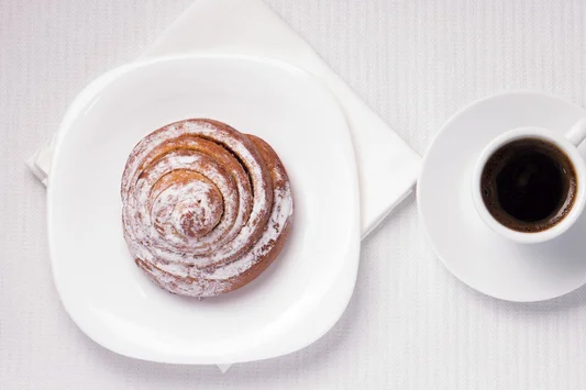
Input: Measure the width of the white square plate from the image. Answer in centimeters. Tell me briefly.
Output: Roughly 18.9 cm.
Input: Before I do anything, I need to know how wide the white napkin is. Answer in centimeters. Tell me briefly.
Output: I'd estimate 17.6 cm.
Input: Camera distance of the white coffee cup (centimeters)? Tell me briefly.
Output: Approximately 70.3 cm.
